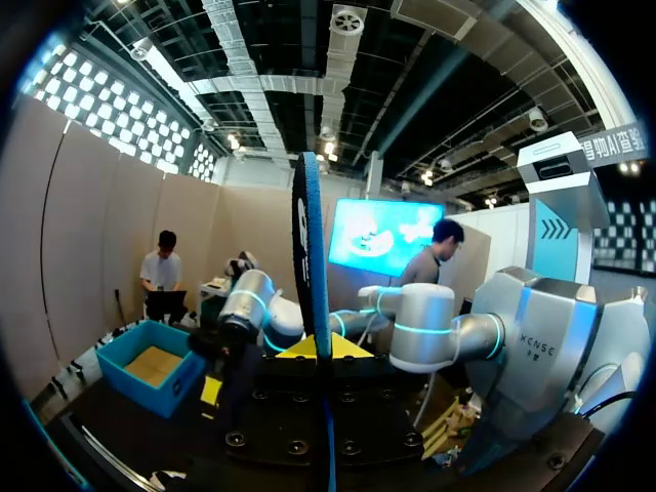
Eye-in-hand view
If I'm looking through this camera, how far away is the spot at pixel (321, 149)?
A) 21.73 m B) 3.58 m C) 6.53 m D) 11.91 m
C)
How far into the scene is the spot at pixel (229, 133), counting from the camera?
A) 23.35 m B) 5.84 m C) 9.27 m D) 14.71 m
B)
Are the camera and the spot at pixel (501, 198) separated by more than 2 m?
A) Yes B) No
A)
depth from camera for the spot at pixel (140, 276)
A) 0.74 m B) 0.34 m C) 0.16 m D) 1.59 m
D)
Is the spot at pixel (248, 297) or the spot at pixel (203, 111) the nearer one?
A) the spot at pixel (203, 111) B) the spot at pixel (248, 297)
B)
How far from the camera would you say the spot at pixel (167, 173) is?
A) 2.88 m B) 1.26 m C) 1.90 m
C)
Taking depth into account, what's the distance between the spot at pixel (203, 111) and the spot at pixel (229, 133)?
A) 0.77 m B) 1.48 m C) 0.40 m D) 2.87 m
B)
